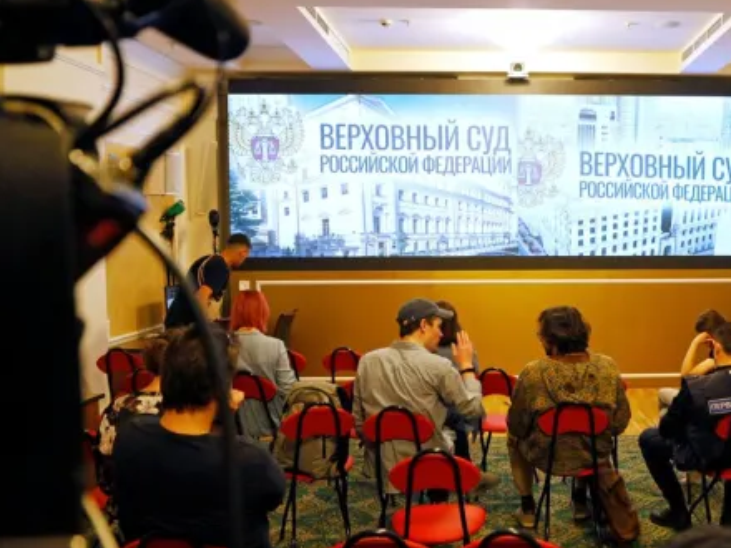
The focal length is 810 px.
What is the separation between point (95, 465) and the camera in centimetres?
343

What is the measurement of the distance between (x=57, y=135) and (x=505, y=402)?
6.11 metres

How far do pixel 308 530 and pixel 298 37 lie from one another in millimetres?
3801

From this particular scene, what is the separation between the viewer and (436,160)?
7.47 meters

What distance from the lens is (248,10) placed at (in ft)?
18.0

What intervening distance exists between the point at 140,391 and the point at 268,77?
175 inches

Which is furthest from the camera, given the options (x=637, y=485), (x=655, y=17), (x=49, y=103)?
(x=655, y=17)

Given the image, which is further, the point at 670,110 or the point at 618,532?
the point at 670,110

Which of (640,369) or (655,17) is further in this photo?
(640,369)

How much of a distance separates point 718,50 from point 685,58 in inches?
28.8

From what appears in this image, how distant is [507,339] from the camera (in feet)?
24.4

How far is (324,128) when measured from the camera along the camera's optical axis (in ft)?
25.0

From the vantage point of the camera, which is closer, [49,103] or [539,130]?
[49,103]

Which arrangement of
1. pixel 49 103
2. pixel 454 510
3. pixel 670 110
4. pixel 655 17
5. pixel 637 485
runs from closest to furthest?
1. pixel 49 103
2. pixel 454 510
3. pixel 637 485
4. pixel 655 17
5. pixel 670 110

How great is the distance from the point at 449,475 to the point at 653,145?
5214 mm

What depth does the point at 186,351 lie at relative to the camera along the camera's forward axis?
2.37 m

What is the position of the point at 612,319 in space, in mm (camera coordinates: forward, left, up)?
(7227, -2278, -424)

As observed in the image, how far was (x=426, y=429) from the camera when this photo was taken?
343 centimetres

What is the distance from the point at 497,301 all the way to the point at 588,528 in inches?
151

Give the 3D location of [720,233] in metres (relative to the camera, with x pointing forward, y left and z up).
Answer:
(7.11, -3.30, 0.39)

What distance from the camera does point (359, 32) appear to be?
6.93 m

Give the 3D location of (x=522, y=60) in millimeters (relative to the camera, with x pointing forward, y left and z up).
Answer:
(7261, -1430, 1944)

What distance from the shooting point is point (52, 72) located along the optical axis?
5.66 metres
